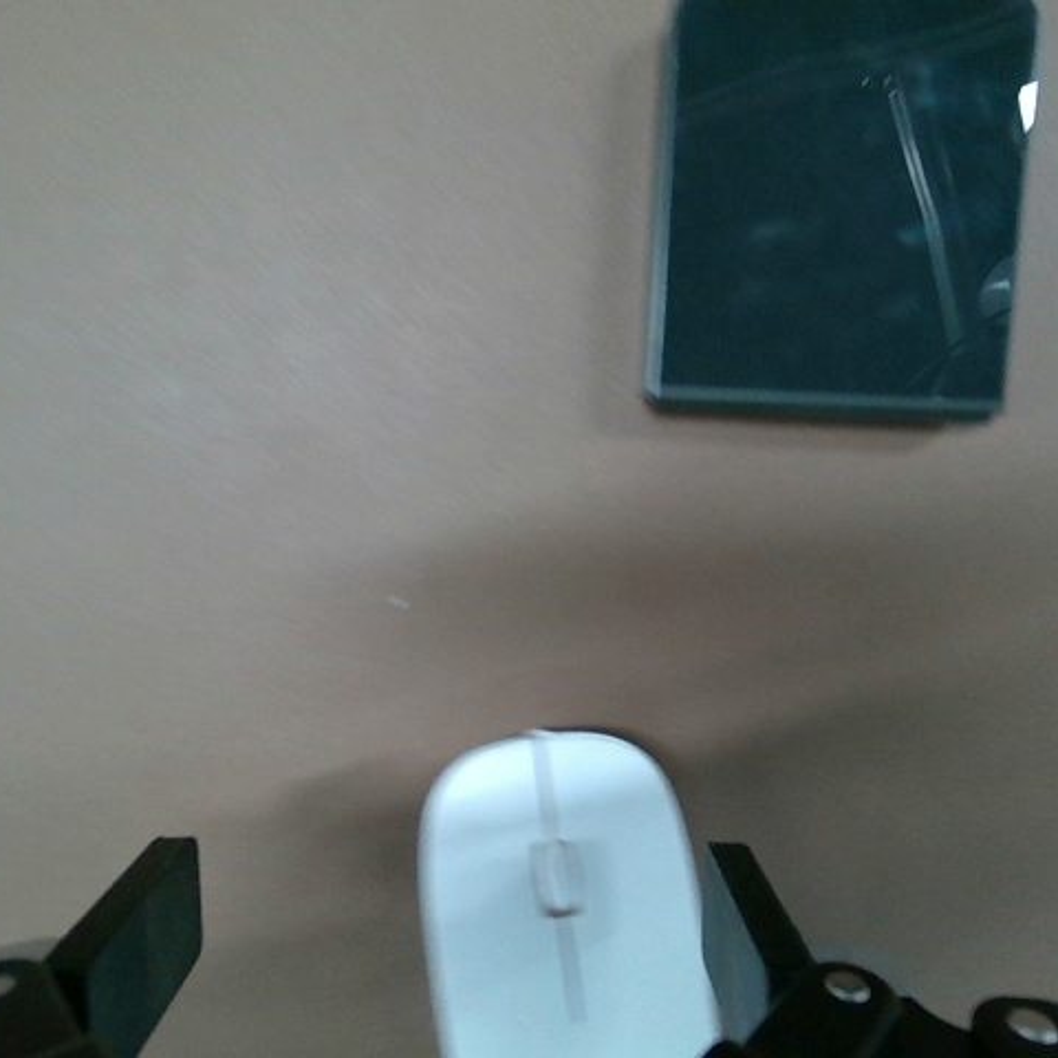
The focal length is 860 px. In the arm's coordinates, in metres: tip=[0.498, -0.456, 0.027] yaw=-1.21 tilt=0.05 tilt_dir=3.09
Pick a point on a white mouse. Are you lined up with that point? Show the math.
White mouse: pixel (560, 904)
Going straight down, the gripper lands at: (462, 809)
Offset right in the image ~ 0.021 m
Offset up in the image ~ -0.020 m
Image right, in the arm's axes = (cos(yaw), sin(yaw)) = (cos(-1.21), sin(-1.21)) = (0.353, -0.936)
Image up, in the arm's axes = (-sin(yaw), cos(yaw)) = (0.936, 0.353)
Move = offset right * image right + offset up * image up = 0.021 * (0.353, -0.936) + (-0.020) * (0.936, 0.353) = (-0.011, -0.027) m
Goal = tip + move = (0.498, -0.456) + (-0.011, -0.027) = (0.487, -0.483) m
Length of the move = sqrt((-0.011)**2 + (-0.027)**2) = 0.029 m
Lined up (within 0.02 m)? 0.029 >= 0.02, so no
